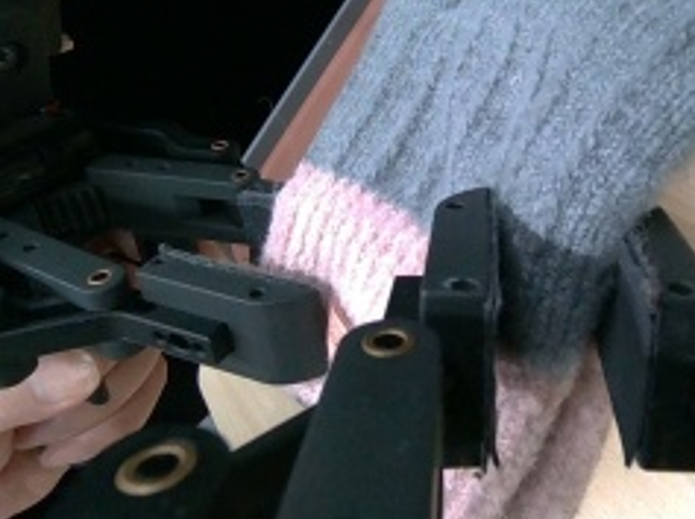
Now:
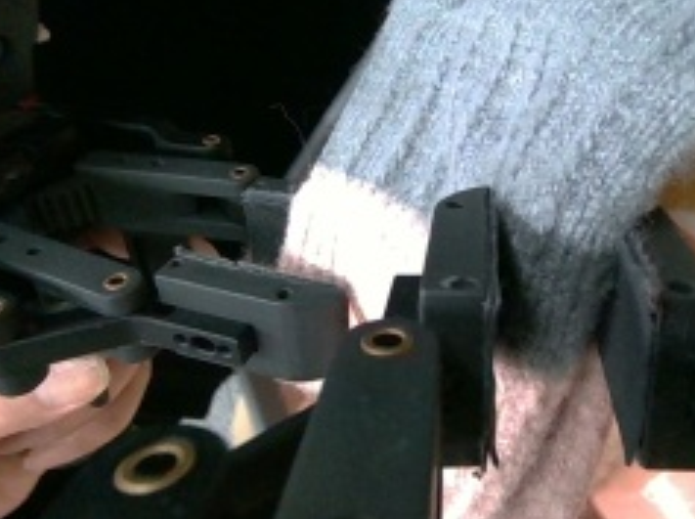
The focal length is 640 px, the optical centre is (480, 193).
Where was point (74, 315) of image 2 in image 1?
moved
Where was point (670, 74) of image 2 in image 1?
moved
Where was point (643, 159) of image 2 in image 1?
moved
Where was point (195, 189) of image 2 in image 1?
moved
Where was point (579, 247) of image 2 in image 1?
moved
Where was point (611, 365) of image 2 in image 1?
on the gripper
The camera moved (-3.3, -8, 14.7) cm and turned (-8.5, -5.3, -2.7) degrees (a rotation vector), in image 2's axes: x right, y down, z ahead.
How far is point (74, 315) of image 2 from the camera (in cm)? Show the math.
Match in image 1: it moved, so can't triangulate
Estimated depth ≈ 13.2 cm
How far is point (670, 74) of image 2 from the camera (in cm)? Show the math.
Match in image 1: it moved, so can't triangulate
Estimated depth ≈ 8.9 cm
